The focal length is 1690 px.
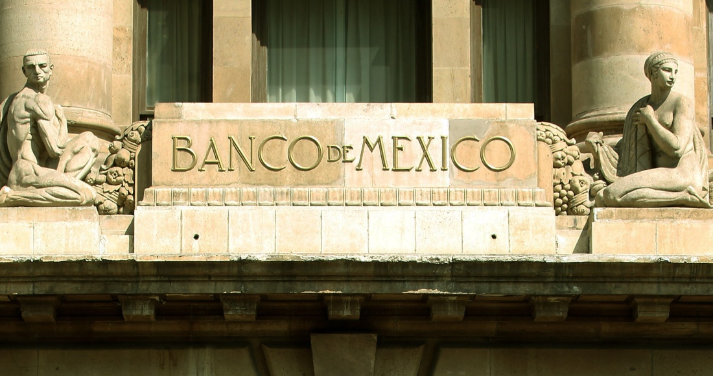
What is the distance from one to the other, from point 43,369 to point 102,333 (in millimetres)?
846

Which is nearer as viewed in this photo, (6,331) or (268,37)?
(6,331)

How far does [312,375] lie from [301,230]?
1810 mm

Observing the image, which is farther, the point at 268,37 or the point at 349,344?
the point at 268,37

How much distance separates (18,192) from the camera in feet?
69.3

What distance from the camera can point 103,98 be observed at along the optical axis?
80.7 feet

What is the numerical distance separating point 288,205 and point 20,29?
5725mm

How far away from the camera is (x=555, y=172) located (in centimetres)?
2203

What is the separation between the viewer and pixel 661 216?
21016 mm

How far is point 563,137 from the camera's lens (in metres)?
22.1

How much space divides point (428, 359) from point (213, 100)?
20.6ft

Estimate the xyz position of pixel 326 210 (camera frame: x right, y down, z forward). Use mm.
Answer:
(-376, 279, 21047)

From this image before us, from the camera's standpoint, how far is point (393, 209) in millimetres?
21094

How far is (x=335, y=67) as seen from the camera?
26328mm

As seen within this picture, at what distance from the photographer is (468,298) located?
20.2 metres

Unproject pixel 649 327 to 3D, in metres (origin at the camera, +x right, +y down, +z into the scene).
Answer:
(3.65, 1.73, 21.00)

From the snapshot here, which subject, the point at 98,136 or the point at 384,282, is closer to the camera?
the point at 384,282

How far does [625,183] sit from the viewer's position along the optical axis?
2119 centimetres

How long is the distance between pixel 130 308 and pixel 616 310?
19.6 feet

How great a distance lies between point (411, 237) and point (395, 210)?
41 cm

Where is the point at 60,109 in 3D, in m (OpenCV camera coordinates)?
(-3.87, -1.02, 22.03)
